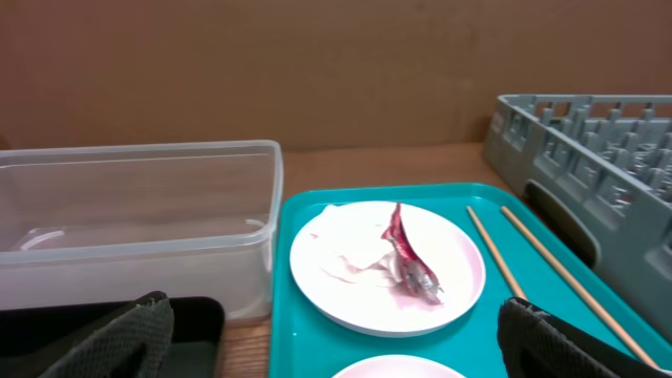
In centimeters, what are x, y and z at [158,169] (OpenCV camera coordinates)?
(-20.6, -2.4, 39.1)

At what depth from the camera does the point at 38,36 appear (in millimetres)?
512

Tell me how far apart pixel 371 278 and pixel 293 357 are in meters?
0.106

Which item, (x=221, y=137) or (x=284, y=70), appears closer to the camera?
(x=284, y=70)

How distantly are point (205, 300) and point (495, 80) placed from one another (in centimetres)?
58.4

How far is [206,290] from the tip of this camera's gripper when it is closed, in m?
0.202

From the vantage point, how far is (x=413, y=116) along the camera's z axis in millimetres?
616

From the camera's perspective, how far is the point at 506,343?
0.301 ft

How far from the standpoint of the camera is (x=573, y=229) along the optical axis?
382 millimetres

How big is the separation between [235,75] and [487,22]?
0.419m

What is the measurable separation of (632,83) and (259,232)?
76.5 cm

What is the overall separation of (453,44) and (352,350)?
19.80 inches

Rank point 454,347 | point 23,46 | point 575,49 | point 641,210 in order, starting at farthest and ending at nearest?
point 575,49 > point 23,46 > point 641,210 > point 454,347

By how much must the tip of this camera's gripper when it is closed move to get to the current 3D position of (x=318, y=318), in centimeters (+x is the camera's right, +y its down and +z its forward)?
(-1.5, 7.8, 20.1)

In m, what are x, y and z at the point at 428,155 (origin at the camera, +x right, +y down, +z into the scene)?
(0.162, -0.061, 0.601)

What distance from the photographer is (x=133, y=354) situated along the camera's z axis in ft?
0.259

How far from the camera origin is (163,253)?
0.233m

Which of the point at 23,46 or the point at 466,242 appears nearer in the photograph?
the point at 466,242

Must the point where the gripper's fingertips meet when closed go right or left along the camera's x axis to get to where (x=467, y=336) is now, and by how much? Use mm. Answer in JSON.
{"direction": "right", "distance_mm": 109}

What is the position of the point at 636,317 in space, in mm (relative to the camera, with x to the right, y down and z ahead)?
(250, 106, 282)

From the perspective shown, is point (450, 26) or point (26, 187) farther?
point (450, 26)

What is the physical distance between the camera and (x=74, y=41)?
1.697ft

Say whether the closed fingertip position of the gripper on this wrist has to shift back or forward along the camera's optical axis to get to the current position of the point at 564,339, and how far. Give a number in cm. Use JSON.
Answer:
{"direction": "back", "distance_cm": 2.6}

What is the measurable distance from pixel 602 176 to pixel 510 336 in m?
0.344

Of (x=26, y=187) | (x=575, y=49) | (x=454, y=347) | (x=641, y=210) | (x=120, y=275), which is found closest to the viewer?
(x=120, y=275)

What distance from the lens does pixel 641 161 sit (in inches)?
20.82

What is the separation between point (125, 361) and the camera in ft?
0.251
